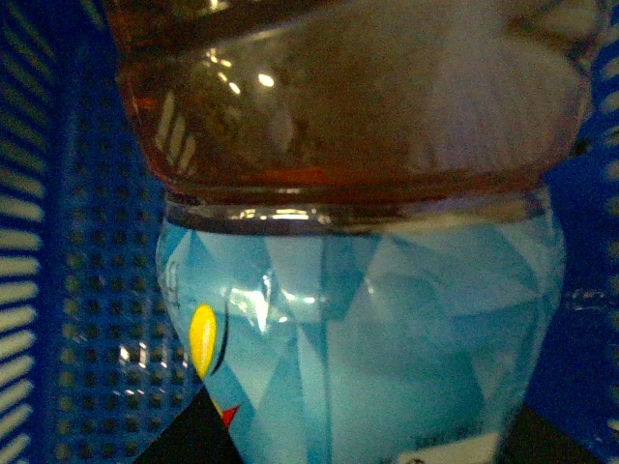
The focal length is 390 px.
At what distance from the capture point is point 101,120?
28.0 cm

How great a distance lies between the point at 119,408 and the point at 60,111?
21.5 centimetres

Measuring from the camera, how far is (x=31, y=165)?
0.835ft

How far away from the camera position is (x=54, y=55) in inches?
10.49

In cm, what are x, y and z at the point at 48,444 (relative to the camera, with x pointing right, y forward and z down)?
(-17.3, 25.2, 13.7)

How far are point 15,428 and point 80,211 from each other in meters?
0.145

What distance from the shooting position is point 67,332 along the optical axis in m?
0.264

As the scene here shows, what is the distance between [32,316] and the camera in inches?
10.13

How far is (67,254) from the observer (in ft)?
0.881

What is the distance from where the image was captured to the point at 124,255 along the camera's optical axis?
27.7 cm

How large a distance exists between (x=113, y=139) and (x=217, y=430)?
269 millimetres

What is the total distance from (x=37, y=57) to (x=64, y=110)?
0.116 ft

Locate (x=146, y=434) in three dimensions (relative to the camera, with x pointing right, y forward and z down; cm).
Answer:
(-11.6, 27.0, 14.0)

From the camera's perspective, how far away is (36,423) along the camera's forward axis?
0.251 meters

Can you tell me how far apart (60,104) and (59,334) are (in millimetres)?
163

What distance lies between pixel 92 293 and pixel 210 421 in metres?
0.241

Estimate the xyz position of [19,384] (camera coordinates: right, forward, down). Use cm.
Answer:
(-18.8, 24.7, 9.6)

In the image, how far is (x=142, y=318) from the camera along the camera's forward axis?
276mm
